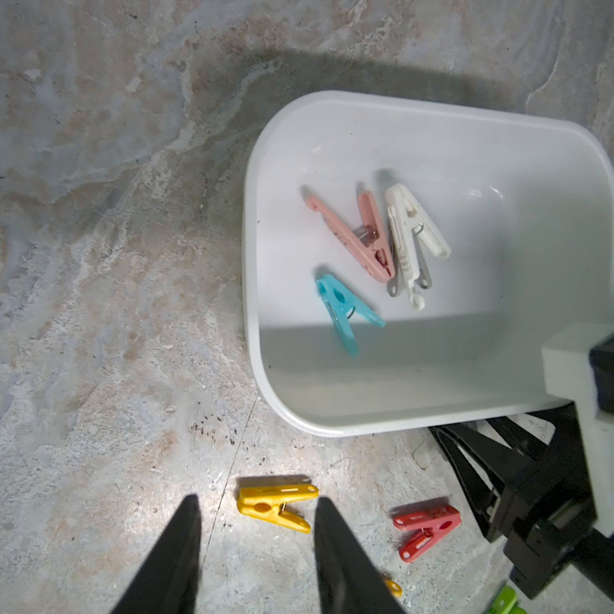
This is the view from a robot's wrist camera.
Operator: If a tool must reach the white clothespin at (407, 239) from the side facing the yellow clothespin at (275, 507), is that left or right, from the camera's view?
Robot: left
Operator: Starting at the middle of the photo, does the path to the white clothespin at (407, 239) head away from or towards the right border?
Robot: towards
